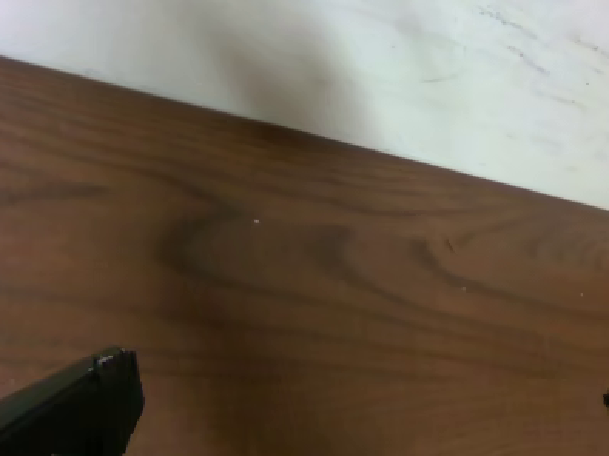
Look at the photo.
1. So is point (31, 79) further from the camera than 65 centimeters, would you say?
no
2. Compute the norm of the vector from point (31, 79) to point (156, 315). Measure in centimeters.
14.7 centimeters
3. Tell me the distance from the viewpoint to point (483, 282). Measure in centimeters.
37.2 centimeters
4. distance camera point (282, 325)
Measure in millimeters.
301 millimeters
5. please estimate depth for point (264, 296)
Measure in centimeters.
30.2 centimeters
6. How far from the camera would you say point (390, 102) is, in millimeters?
314 millimeters
